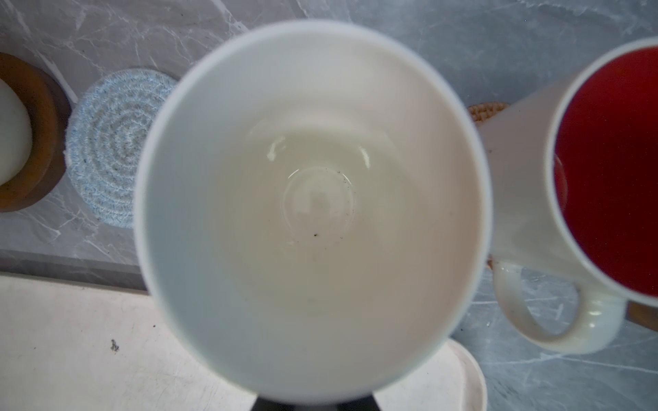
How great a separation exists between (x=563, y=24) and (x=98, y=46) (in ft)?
1.137

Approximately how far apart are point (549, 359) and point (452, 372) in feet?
0.224

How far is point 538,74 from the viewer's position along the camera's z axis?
0.166 m

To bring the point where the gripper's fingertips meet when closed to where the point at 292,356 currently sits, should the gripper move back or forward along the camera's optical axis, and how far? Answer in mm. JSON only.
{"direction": "back", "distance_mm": 32}

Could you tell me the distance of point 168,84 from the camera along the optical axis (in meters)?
0.167

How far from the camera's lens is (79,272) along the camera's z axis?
0.170 m

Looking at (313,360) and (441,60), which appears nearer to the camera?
(313,360)

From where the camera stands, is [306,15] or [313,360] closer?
[313,360]

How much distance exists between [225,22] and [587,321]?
0.846ft

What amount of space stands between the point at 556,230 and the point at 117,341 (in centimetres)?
25.5

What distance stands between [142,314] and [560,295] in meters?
0.293

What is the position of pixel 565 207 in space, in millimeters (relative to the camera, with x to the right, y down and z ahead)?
(155, 5, 146)

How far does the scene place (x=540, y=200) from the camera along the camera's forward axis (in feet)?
0.260

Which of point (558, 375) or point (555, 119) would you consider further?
point (558, 375)

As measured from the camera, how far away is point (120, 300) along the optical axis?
0.543 feet

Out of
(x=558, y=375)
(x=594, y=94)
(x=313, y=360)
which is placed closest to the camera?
(x=313, y=360)

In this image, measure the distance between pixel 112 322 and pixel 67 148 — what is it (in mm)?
123

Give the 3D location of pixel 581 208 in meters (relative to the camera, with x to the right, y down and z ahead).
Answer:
(0.156, 0.005, 0.138)

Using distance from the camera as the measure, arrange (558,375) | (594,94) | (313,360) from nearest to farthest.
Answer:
(313,360) → (594,94) → (558,375)

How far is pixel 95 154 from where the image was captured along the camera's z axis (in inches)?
6.57

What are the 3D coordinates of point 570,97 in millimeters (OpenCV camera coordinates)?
(84, -32, 77)

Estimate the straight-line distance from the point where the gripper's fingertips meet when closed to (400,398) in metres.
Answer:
0.113

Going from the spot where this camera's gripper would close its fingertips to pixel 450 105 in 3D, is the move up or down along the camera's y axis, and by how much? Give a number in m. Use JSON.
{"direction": "up", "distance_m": 0.071}

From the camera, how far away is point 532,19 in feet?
0.550

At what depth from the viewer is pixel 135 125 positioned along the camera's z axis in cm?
16.7

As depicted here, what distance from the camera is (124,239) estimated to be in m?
0.170

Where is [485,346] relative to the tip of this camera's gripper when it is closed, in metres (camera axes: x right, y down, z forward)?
(0.115, 0.045, 0.065)
